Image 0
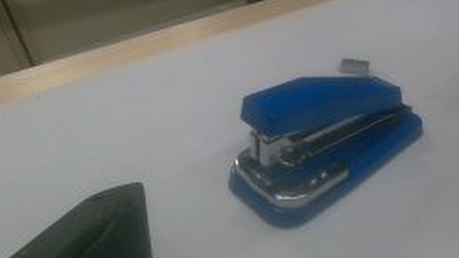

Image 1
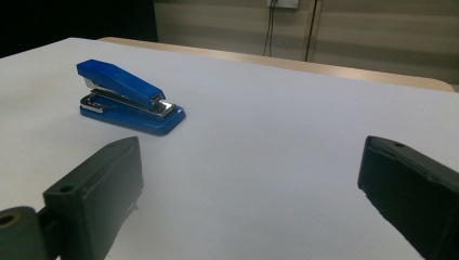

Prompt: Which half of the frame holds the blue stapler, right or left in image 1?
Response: left

